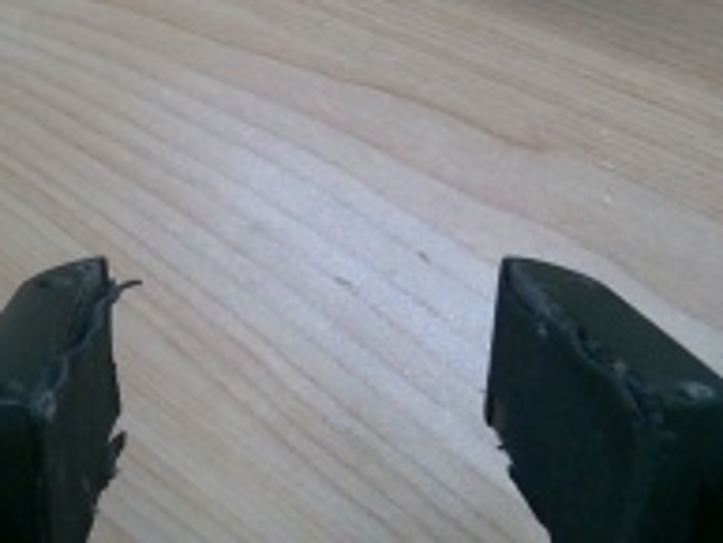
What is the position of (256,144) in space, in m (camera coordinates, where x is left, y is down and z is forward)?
(0.026, -0.031, 0.195)

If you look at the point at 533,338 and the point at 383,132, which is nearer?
the point at 533,338

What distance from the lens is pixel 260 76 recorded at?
20.3 cm

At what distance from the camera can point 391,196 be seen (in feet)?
0.597

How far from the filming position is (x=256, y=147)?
0.194m

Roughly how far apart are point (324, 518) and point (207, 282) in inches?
2.30

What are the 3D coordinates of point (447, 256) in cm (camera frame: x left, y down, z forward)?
(-1.7, -0.3, 17.3)

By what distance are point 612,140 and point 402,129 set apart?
44 millimetres

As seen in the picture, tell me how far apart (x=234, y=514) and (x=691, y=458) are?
10.4 cm

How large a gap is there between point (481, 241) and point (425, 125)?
1.26 inches

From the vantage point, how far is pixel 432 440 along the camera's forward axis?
0.158 metres

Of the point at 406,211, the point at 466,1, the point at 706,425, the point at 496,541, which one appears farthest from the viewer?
the point at 466,1

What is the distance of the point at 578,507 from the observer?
85mm

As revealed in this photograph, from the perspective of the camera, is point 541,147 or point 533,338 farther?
point 541,147

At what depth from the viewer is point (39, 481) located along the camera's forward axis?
2.65 inches

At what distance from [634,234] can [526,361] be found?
8.3cm

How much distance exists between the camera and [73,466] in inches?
2.97

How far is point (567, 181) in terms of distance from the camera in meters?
0.176

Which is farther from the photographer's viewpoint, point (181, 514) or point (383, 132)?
point (383, 132)

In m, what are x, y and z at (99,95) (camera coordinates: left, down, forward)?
(0.070, -0.047, 0.211)

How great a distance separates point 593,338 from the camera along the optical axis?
0.273 feet

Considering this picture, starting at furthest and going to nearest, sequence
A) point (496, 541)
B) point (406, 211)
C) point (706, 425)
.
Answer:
1. point (406, 211)
2. point (496, 541)
3. point (706, 425)

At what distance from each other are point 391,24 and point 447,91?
0.084 ft
